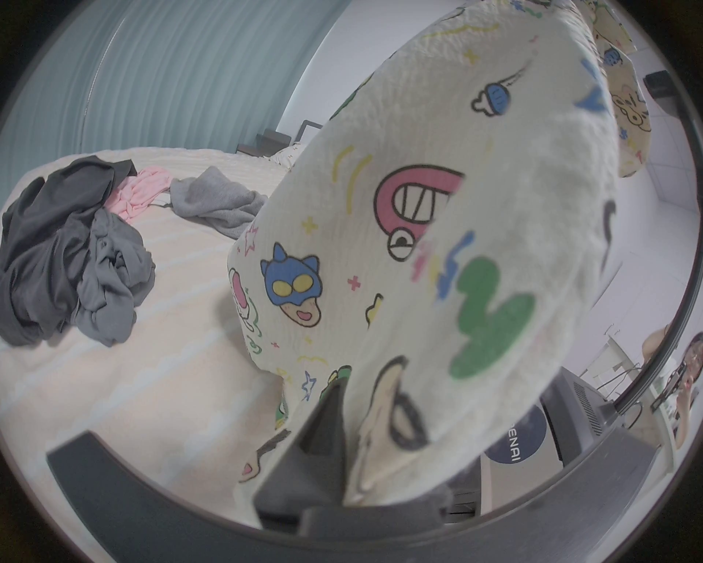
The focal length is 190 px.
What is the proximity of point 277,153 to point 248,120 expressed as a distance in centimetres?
53.0

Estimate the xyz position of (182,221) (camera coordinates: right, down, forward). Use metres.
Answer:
(-0.333, -0.118, 0.290)

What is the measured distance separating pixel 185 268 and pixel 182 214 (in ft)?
0.574

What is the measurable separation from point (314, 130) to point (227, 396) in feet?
6.370

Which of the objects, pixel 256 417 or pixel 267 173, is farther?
pixel 267 173

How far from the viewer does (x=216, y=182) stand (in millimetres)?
302

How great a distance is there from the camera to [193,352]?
0.152 meters

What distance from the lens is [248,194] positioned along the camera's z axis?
326mm

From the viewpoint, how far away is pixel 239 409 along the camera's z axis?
0.136 meters

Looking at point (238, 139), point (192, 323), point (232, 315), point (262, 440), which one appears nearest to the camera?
point (262, 440)

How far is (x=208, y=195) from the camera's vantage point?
11.62 inches

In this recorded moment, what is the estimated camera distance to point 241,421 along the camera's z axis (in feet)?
0.420

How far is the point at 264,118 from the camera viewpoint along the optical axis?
136.0cm

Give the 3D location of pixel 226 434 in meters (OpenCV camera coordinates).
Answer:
(-0.103, 0.129, 0.114)

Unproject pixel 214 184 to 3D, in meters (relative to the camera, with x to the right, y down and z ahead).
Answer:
(-0.266, -0.190, 0.298)

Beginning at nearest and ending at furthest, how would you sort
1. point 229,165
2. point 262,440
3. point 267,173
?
1. point 262,440
2. point 229,165
3. point 267,173

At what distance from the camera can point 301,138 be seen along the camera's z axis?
146.1 cm

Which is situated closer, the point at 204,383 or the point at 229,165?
the point at 204,383

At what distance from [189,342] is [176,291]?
7.9cm

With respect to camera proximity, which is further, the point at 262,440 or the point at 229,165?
the point at 229,165

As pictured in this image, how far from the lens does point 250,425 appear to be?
0.425 feet

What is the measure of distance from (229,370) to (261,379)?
3.4 centimetres

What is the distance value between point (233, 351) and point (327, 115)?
192.9 cm
